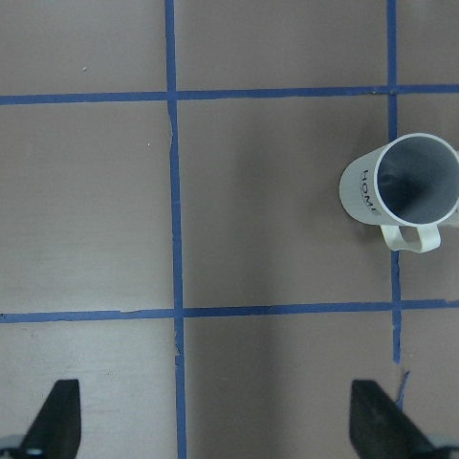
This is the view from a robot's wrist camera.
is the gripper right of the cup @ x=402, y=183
No
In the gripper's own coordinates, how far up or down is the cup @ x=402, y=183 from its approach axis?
Up: 7.3 cm
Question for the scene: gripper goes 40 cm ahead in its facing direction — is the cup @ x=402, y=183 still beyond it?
No
